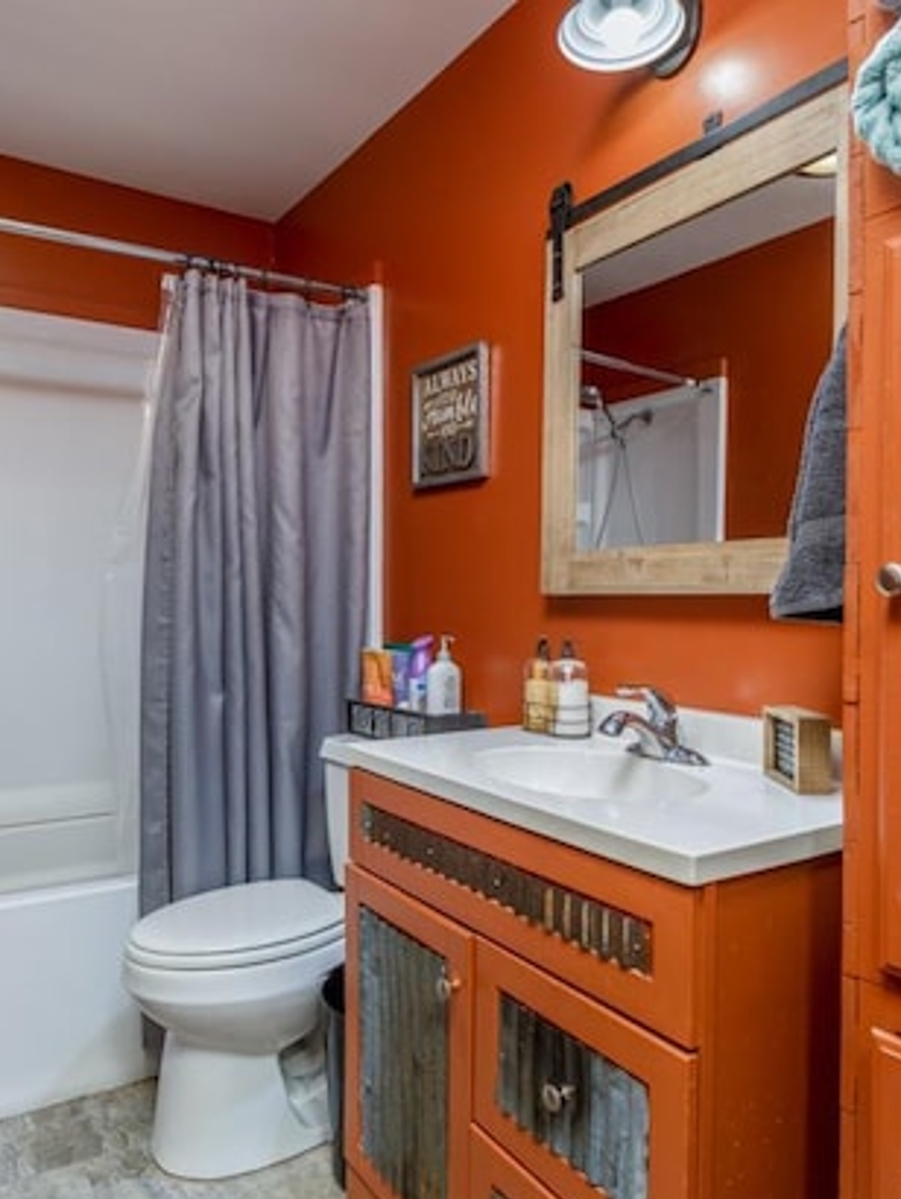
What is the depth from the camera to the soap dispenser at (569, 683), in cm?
161.0
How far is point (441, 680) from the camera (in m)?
1.946
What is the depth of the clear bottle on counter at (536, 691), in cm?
167.4
